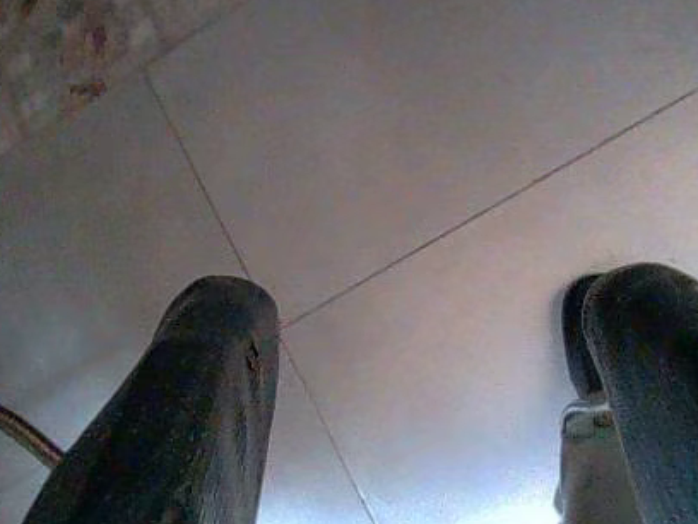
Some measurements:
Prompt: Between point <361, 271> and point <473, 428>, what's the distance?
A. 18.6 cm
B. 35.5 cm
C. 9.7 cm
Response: A

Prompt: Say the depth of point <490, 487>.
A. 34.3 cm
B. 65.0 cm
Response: B

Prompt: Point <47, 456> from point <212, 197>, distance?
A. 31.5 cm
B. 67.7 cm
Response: A

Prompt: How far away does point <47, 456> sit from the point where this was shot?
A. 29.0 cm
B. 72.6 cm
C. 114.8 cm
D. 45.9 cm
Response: B

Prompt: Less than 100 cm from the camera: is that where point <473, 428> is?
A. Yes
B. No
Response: A

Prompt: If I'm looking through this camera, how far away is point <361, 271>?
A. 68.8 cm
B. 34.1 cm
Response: A

